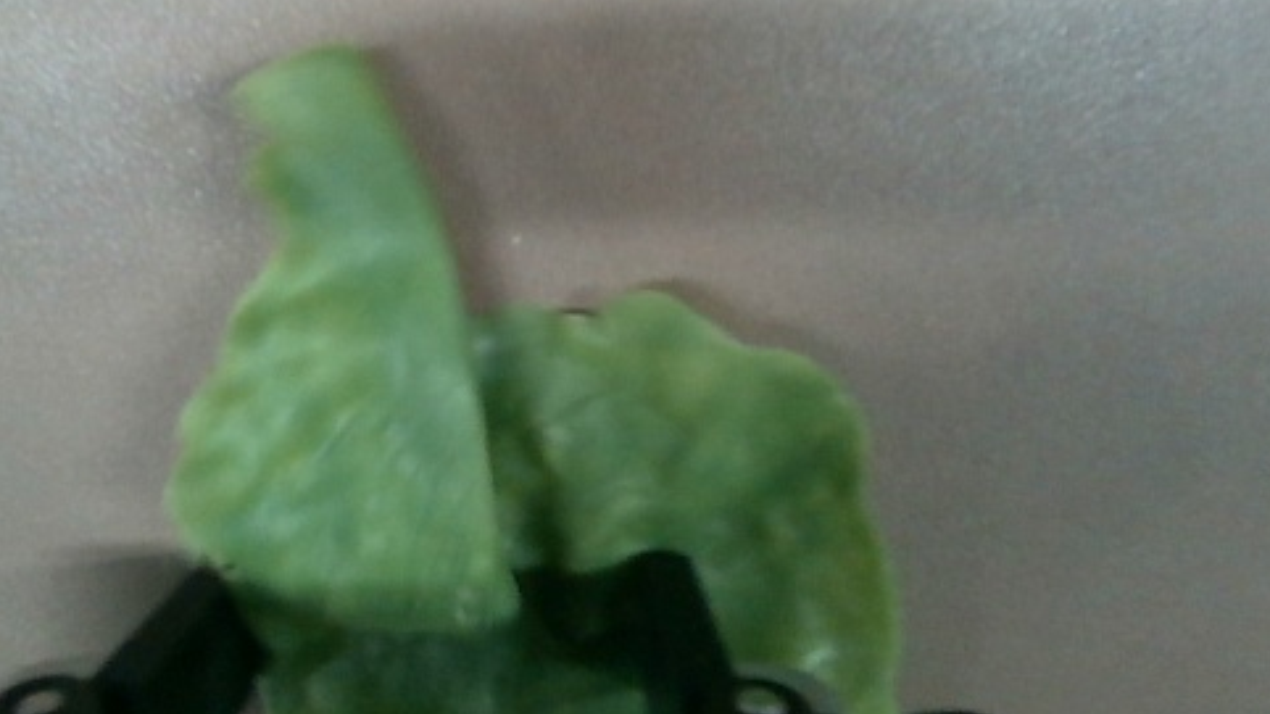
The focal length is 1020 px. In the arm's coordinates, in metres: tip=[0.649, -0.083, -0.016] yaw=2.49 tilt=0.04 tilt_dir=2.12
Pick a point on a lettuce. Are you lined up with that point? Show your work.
Lettuce: at (449, 467)
Going straight down, the gripper lands at: (444, 626)
Error right in the image ≈ 0.002 m
Error up in the image ≈ 0.035 m
Image right, in the arm's axes = (cos(yaw), sin(yaw)) = (cos(2.49), sin(2.49)) = (-0.795, 0.606)
Image up, in the arm's axes = (-sin(yaw), cos(yaw)) = (-0.606, -0.795)
Move = error right × image right + error up × image up = 0.002 × (-0.795, 0.606) + 0.035 × (-0.606, -0.795) = (-0.023, -0.027) m
New position = tip + move = (0.649, -0.083) + (-0.023, -0.027) = (0.626, -0.110) m
Distance to move = √((-0.023)² + (-0.027)²) = 0.035 m
Lined up (within 0.02 m)? 0.035 ≥ 0.02, so no
